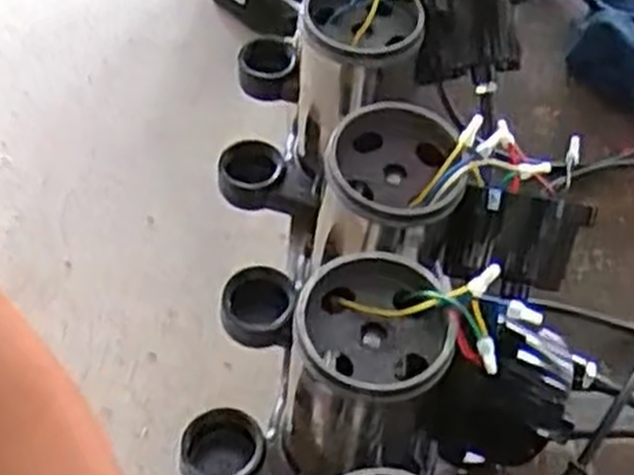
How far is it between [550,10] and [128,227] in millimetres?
1043

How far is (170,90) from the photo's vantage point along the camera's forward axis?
190.2 cm

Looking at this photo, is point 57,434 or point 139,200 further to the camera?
point 139,200

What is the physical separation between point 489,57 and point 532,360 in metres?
0.264

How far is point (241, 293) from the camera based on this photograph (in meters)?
0.677

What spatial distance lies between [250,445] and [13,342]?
0.987 feet

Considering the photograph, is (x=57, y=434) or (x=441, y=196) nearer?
(x=57, y=434)

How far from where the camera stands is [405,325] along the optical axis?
522mm

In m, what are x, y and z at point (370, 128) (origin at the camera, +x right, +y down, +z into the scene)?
(0.035, -0.072, 0.596)

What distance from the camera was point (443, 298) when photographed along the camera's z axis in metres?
0.514

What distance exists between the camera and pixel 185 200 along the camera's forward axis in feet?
5.690

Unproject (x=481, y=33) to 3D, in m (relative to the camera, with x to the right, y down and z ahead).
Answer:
(0.125, -0.155, 0.674)

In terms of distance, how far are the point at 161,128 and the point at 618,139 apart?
120.2 centimetres

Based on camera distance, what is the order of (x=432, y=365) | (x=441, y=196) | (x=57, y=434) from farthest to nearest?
(x=441, y=196)
(x=432, y=365)
(x=57, y=434)

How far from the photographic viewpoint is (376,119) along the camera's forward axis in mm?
595

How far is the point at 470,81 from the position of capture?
713 millimetres

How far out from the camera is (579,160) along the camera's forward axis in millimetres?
867

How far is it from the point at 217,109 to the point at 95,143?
0.288 metres

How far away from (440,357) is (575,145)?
0.431 m

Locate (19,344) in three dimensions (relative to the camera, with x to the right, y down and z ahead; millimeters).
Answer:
(-118, 43, 373)

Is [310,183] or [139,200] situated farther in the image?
[139,200]

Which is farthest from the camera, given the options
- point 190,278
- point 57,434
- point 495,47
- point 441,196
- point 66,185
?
point 66,185

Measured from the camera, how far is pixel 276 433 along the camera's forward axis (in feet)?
2.043
